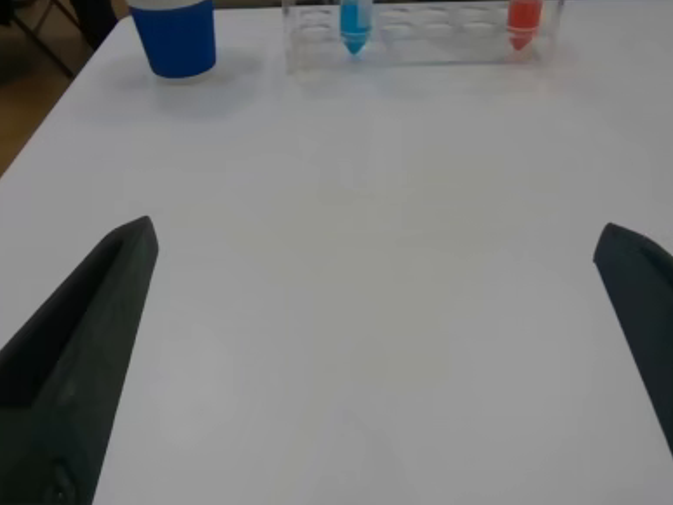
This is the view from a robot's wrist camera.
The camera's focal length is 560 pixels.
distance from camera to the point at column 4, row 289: 31.6cm
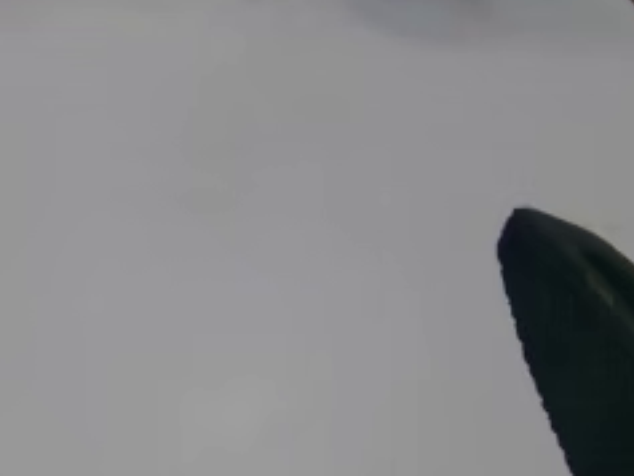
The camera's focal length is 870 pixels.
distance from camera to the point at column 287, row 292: 32.1cm
